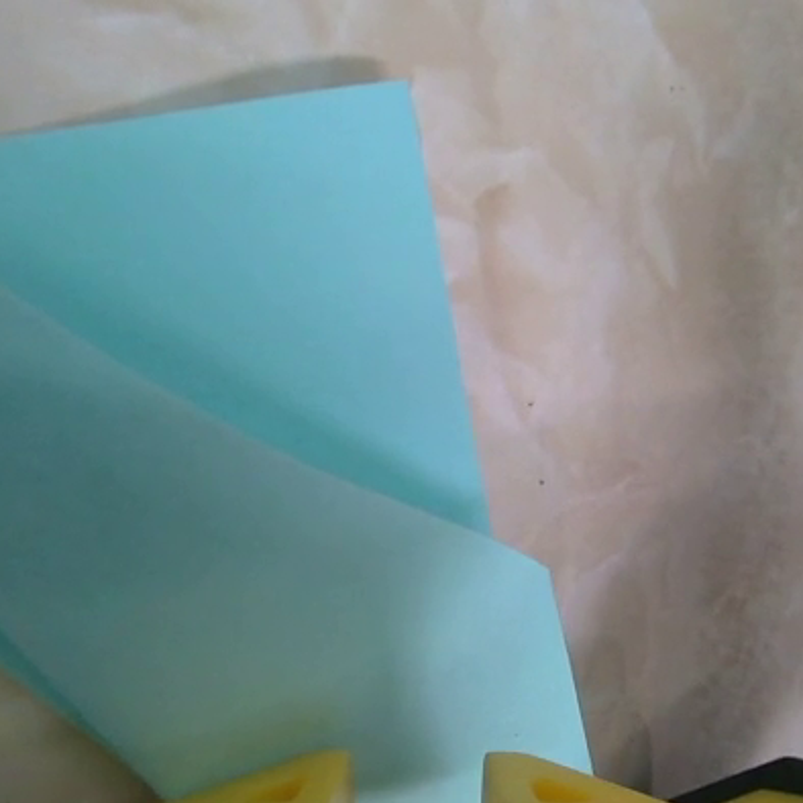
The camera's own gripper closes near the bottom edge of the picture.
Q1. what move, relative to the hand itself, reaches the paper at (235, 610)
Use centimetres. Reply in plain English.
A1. The gripper-frame move from the fingertips to the paper at (235, 610) is 1.9cm left, 2.6cm up and 0.1cm back.

